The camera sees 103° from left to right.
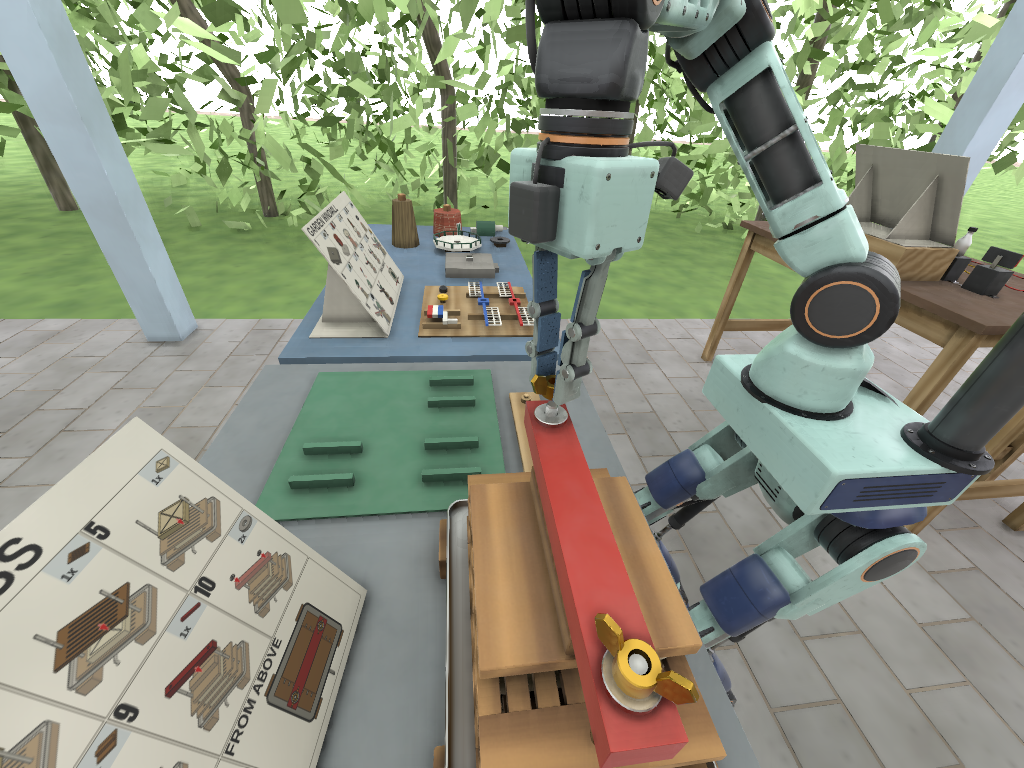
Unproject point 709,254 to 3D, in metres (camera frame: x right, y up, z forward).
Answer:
(2.111, 1.384, 4.379)

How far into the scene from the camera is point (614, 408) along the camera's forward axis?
204.9cm

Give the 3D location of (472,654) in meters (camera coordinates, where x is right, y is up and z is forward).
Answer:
(-0.038, -0.260, 0.394)

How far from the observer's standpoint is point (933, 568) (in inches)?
55.41

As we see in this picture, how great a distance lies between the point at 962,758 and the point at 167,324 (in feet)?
11.378

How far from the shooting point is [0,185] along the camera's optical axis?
5.021m

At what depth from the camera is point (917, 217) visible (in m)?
1.399

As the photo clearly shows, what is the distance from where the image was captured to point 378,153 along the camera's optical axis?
967.1 cm

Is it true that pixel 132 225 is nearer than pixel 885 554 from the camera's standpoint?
No

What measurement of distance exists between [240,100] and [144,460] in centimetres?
386.1

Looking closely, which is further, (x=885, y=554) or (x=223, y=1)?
(x=223, y=1)

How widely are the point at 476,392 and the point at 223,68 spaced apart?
194.75 inches

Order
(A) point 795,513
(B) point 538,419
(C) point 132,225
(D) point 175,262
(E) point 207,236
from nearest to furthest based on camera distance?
(B) point 538,419 < (A) point 795,513 < (C) point 132,225 < (D) point 175,262 < (E) point 207,236

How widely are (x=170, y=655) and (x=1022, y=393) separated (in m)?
0.833

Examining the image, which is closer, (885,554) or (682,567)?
(885,554)

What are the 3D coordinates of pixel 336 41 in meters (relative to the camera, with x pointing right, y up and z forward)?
(-1.826, 3.564, 4.264)

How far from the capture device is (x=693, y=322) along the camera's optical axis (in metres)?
2.939

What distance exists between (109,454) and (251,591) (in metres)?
0.160

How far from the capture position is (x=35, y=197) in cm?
466.2

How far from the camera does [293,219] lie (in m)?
4.283

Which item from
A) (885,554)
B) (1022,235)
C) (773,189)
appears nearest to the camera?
(773,189)

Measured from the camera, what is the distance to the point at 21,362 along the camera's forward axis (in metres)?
2.070

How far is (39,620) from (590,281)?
1.351 ft
